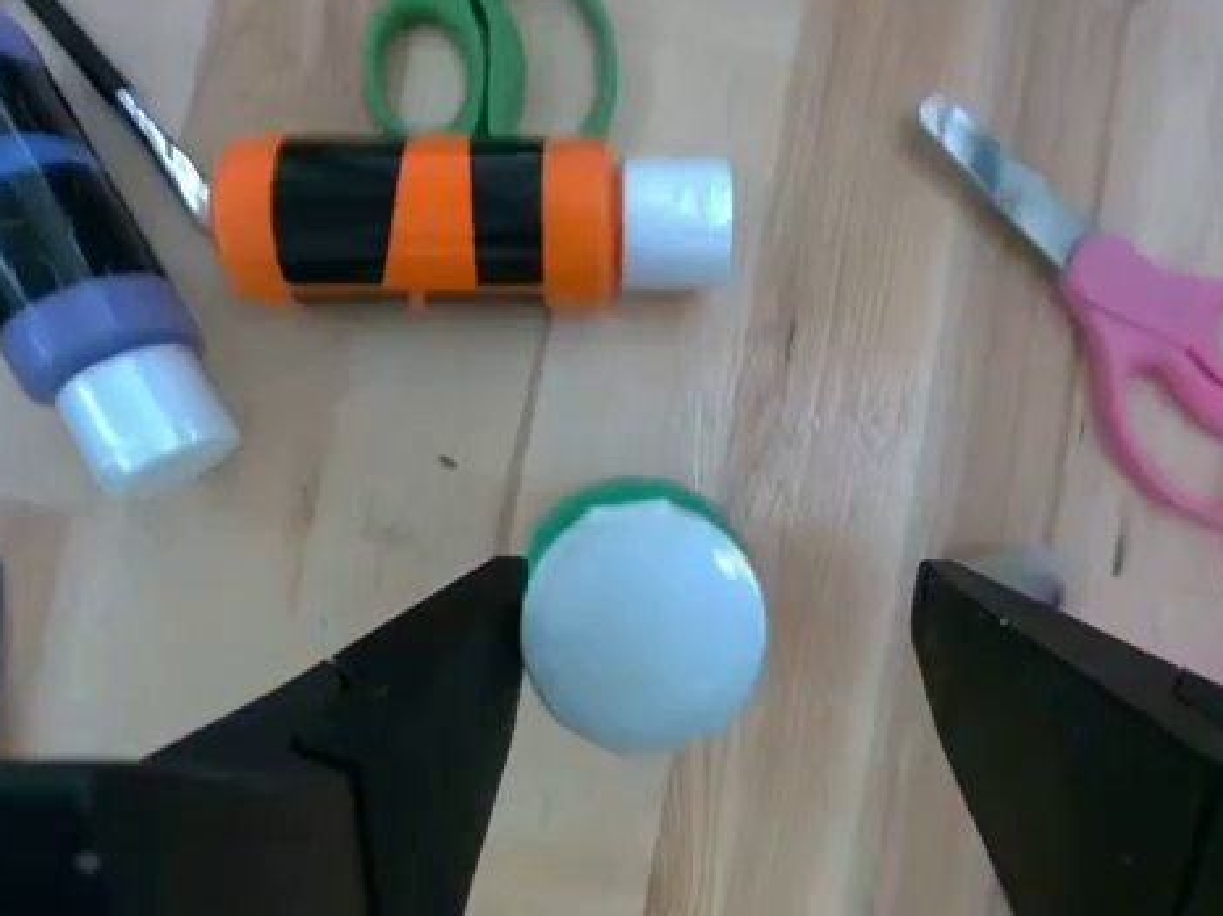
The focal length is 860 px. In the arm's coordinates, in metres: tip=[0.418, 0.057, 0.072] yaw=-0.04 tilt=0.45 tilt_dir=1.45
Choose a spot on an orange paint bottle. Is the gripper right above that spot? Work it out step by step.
Orange paint bottle: pixel (460, 219)
Going straight down, the gripper lands at: (725, 593)
Offset right in the picture ≈ -0.044 m
Offset up in the picture ≈ 0.067 m
Picture right, in the arm's axes = (cos(yaw), sin(yaw)) = (cos(-0.04), sin(-0.04)) = (0.999, -0.040)
Picture up, in the arm's axes = (-sin(yaw), cos(yaw)) = (0.040, 0.999)
Move = offset right × picture right + offset up × picture up = -0.044 × (0.999, -0.040) + 0.067 × (0.040, 0.999) = (-0.041, 0.069) m
New position = tip + move = (0.418, 0.057) + (-0.041, 0.069) = (0.377, 0.126) m
Distance to move = √((-0.041)² + 0.069²) = 0.080 m
Lined up (within 0.02 m)? 0.080 ≥ 0.02, so no
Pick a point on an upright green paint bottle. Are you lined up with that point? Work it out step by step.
Upright green paint bottle: pixel (641, 610)
Going straight down, the gripper lands at: (725, 593)
Offset right in the picture ≈ -0.011 m
Offset up in the picture ≈ 0.000 m
Picture right, in the arm's axes = (cos(yaw), sin(yaw)) = (cos(-0.04), sin(-0.04)) = (0.999, -0.040)
Picture up, in the arm's axes = (-sin(yaw), cos(yaw)) = (0.040, 0.999)
Move = offset right × picture right + offset up × picture up = -0.011 × (0.999, -0.040) + 0.000 × (0.040, 0.999) = (-0.011, 0.000) m
New position = tip + move = (0.418, 0.057) + (-0.011, 0.000) = (0.407, 0.057) m
Distance to move = √((-0.011)² + 0.000²) = 0.011 m
Lined up (within 0.02 m)? 0.011 < 0.02, so yes
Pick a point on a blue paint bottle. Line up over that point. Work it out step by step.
Blue paint bottle: pixel (38, 227)
Going straight down, the gripper lands at: (725, 593)
Offset right in the picture ≈ -0.123 m
Offset up in the picture ≈ 0.063 m
Picture right, in the arm's axes = (cos(yaw), sin(yaw)) = (cos(-0.04), sin(-0.04)) = (0.999, -0.040)
Picture up, in the arm's axes = (-sin(yaw), cos(yaw)) = (0.040, 0.999)
Move = offset right × picture right + offset up × picture up = -0.123 × (0.999, -0.040) + 0.063 × (0.040, 0.999) = (-0.120, 0.068) m
New position = tip + move = (0.418, 0.057) + (-0.120, 0.068) = (0.298, 0.125) m
Distance to move = √((-0.120)² + 0.068²) = 0.138 m
Lined up before moving (within 0.02 m)? 0.138 ≥ 0.02, so no
